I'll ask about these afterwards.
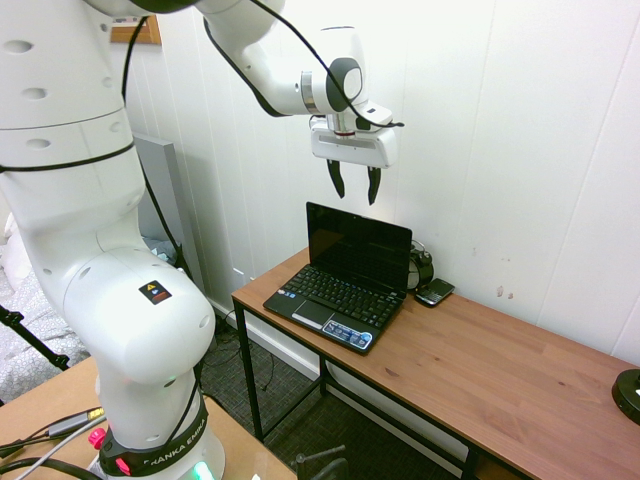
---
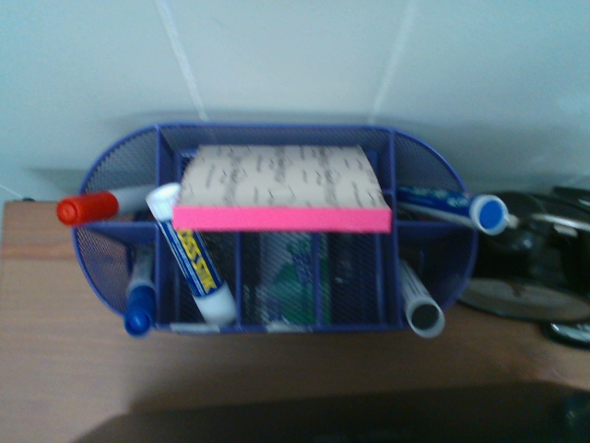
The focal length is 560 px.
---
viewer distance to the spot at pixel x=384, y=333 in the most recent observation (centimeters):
41.3
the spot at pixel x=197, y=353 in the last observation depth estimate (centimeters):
40.4
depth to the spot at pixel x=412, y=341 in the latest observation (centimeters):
41.3
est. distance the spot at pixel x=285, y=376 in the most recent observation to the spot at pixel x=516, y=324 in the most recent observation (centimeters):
17.6
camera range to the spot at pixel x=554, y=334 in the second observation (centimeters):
41.8
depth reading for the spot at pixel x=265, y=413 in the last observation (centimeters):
37.9
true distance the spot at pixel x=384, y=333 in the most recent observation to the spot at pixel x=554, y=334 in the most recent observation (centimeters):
12.6
